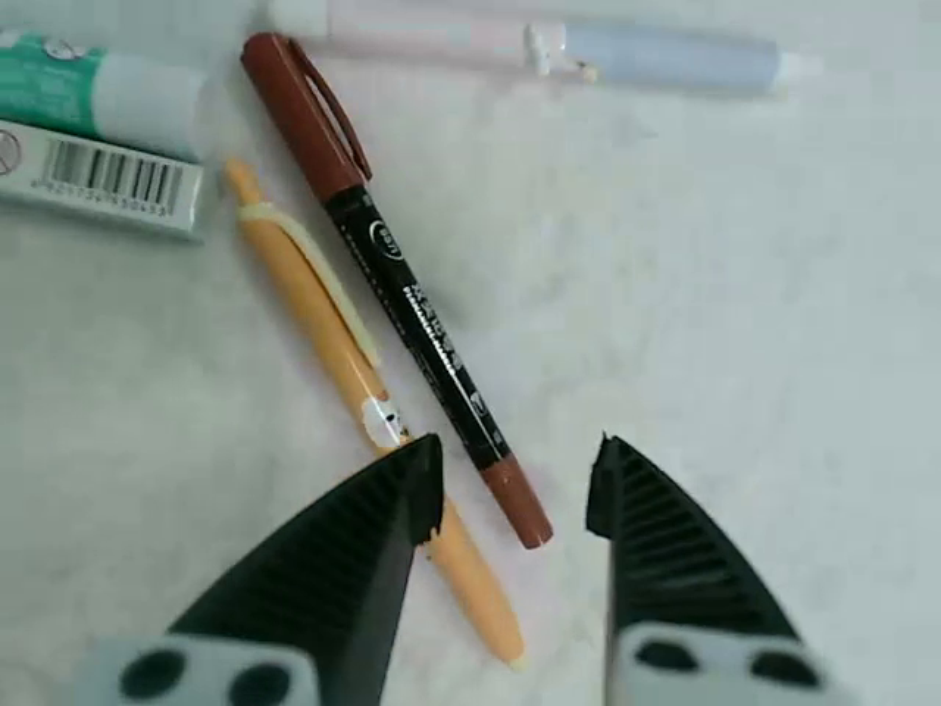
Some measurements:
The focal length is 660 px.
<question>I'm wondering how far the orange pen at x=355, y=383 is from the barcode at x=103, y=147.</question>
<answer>about 81 mm</answer>
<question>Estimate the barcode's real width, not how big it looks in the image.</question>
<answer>about 11 mm</answer>
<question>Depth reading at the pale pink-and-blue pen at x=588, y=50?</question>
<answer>about 188 mm</answer>
